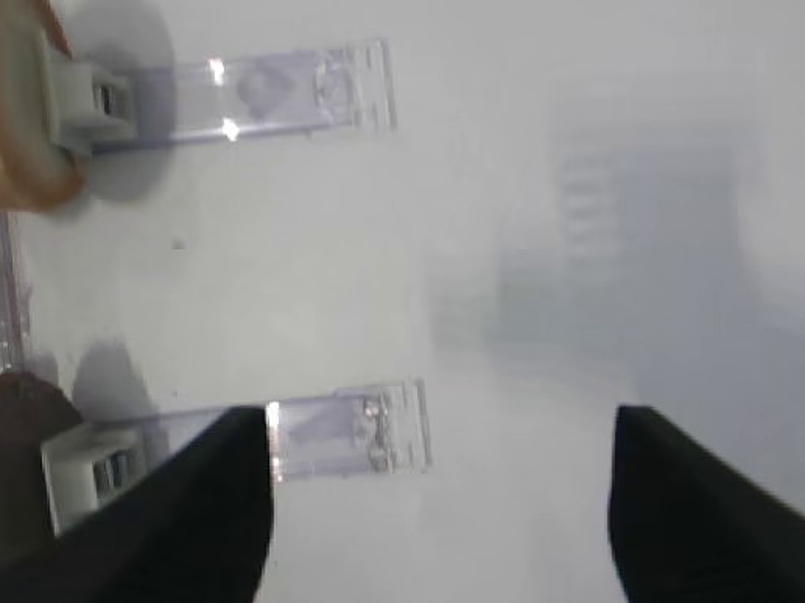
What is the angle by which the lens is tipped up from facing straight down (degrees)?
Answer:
6°
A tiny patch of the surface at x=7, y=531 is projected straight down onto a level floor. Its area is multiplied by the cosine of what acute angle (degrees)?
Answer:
88°
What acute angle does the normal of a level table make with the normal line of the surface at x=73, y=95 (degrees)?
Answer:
30°
